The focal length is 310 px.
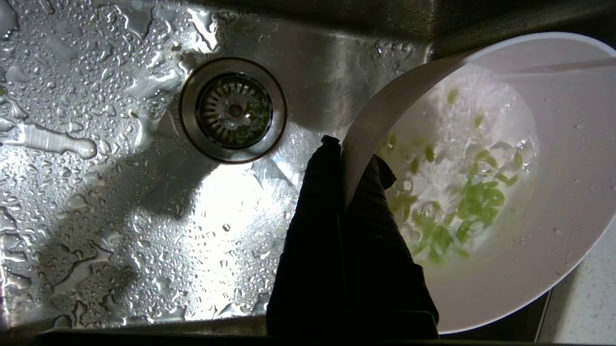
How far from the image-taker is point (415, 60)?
0.399 m

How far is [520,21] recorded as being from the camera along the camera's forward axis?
0.270 m

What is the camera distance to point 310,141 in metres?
0.389

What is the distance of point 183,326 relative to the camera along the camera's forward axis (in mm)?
405

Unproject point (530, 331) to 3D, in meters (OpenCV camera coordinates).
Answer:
(0.196, 0.136, 0.278)

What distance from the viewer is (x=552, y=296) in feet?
0.889

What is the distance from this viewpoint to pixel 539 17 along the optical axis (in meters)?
0.254

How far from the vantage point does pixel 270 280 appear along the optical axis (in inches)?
16.52

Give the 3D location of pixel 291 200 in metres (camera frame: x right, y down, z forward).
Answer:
(-0.022, 0.028, 0.402)

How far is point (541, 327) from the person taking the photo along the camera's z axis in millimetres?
275
